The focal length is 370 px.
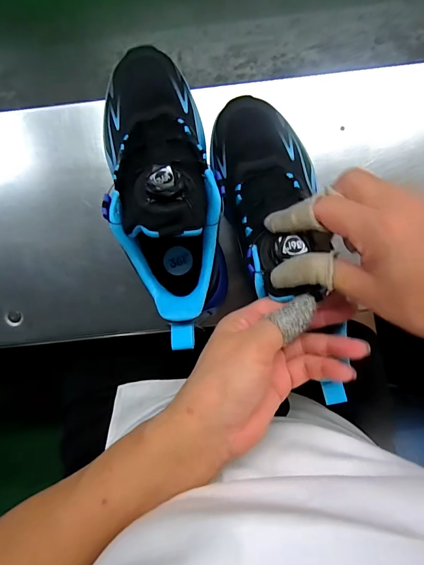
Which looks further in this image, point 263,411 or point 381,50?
point 381,50

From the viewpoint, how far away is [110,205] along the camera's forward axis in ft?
0.89

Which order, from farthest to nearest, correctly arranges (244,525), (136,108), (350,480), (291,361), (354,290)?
(136,108)
(291,361)
(354,290)
(350,480)
(244,525)

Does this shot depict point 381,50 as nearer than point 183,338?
No

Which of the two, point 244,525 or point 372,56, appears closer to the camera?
point 244,525

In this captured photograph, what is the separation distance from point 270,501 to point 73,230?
0.972 feet

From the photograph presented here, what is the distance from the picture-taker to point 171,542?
16.4 centimetres

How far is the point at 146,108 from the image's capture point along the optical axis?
307 mm

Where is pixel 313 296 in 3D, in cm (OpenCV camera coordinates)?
(7.0, 1.0, 25.4)

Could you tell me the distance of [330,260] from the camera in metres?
0.23

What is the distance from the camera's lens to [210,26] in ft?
1.24

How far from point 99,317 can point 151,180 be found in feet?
0.59

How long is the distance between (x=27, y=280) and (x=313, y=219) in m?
0.29

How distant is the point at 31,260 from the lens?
1.197 ft

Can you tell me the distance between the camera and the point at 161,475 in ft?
0.69

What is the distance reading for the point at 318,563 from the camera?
0.15m

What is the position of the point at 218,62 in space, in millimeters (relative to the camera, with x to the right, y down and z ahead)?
(6, -227, 378)

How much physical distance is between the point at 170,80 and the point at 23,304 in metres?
0.26

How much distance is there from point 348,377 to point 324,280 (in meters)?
0.06

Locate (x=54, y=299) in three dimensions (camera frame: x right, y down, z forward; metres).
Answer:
(-0.162, 0.017, 0.378)

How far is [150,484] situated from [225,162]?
246 mm

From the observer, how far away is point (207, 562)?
15.2 centimetres

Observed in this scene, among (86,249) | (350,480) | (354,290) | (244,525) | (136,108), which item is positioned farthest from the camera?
(86,249)
